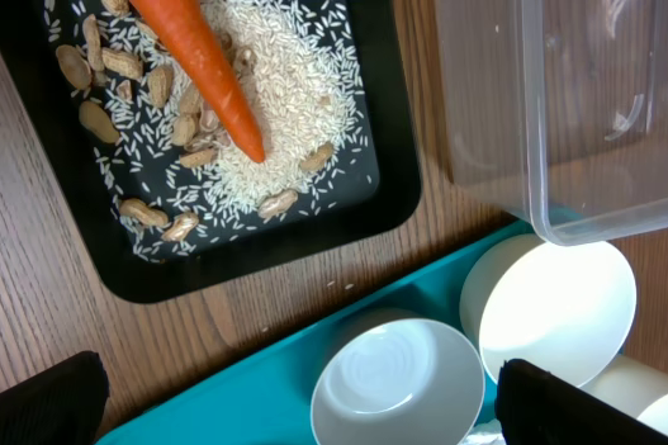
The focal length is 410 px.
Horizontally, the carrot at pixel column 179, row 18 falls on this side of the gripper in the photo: left
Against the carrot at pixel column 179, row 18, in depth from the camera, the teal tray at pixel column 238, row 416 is farther.
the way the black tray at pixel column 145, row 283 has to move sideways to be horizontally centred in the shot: right.
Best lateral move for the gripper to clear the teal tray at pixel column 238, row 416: right.
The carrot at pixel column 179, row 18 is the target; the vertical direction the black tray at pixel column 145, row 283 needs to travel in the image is up.
